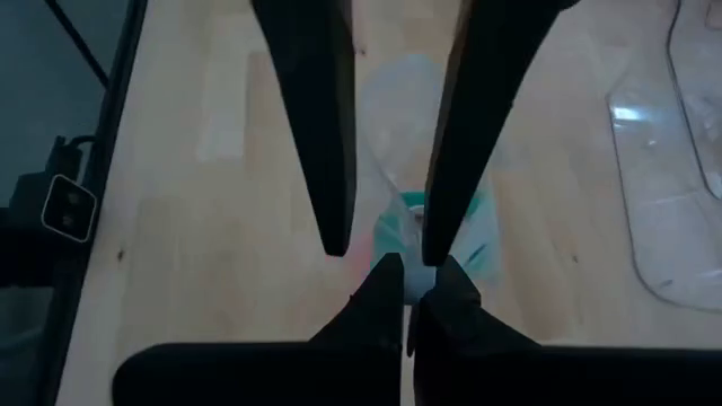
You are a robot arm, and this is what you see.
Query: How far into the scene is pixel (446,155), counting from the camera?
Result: 7.0 centimetres
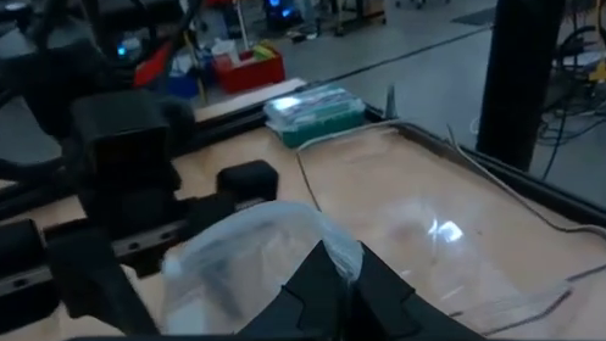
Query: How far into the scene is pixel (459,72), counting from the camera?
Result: 318.3 centimetres
